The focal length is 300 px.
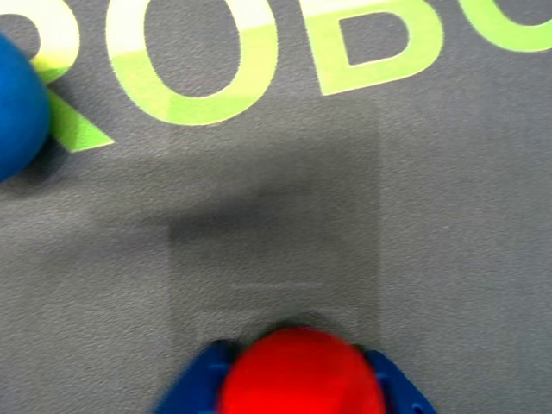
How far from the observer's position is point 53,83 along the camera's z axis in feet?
0.34

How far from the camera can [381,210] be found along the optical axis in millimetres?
108

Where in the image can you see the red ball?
(300,375)

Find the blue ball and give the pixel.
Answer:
[15,107]

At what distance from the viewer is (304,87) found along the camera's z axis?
10.6cm

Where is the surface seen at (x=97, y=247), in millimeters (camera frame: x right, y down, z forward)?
(-61, 12, 103)

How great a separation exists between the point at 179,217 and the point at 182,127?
0.103 ft

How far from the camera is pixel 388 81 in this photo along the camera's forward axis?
0.11 metres

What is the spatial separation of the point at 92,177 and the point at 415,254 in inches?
4.58

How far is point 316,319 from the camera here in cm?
10.7

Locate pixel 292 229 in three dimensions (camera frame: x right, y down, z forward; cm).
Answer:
(0.7, 0.7, 10.7)

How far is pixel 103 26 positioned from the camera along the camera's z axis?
0.335ft

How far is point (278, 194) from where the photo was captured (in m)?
0.11

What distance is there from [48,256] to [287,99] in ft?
0.32

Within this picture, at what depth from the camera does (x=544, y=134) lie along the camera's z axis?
0.11 metres

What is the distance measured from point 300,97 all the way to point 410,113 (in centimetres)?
4.0
